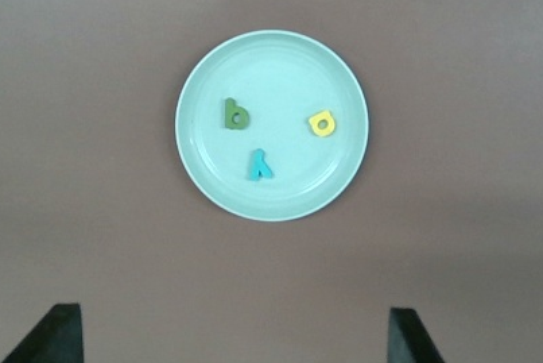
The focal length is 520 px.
on the wrist cam picture how far up or down is the blue plate at <278, 78> from where the fingers aim
Answer in inches. A rough figure will do. Digits only. Use signs: + is up.
3

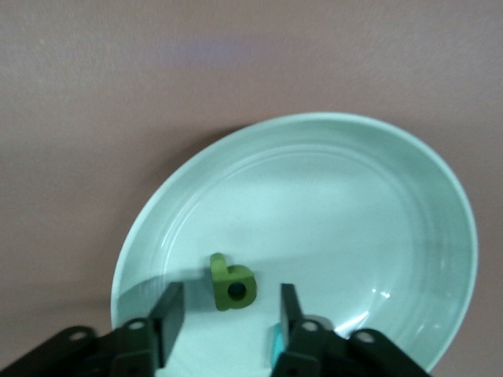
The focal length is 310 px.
on the wrist cam picture how far up or down is the green plate at <334, 204> from where the fingers aim
Answer in inches. A rough figure will do. Digits only. Count up as positive.
2

